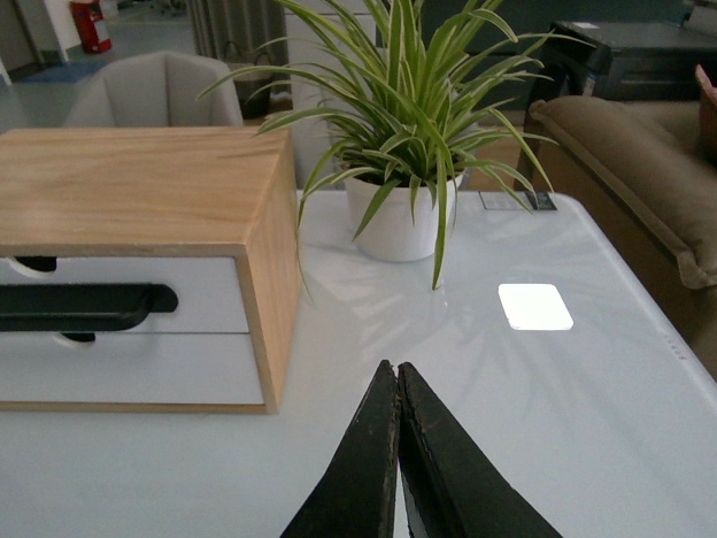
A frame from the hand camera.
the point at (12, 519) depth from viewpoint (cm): 39
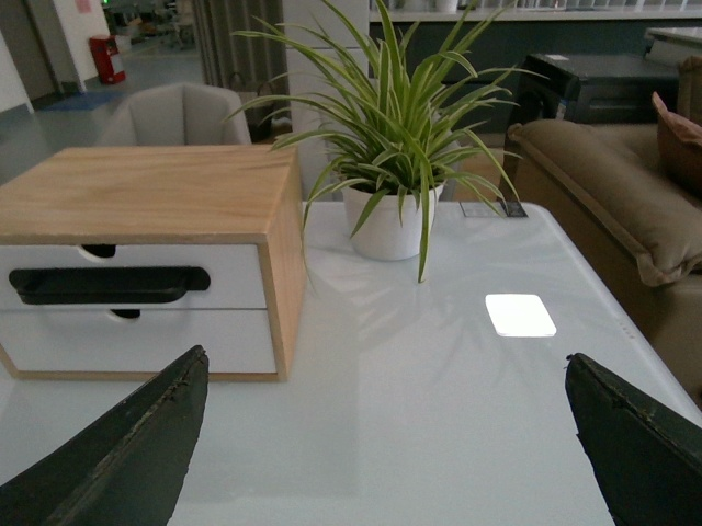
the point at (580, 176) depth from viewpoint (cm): 135
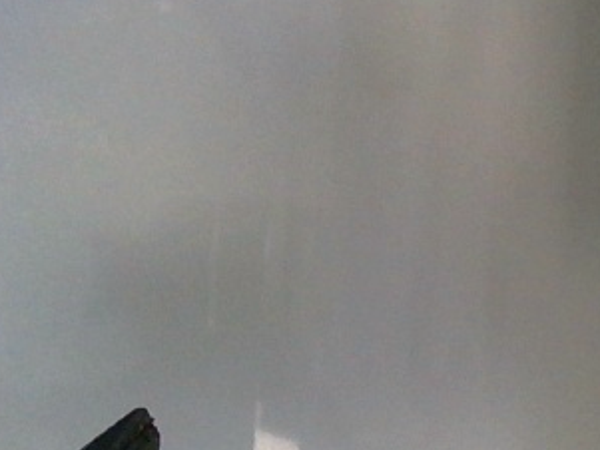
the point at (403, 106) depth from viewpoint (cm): 26
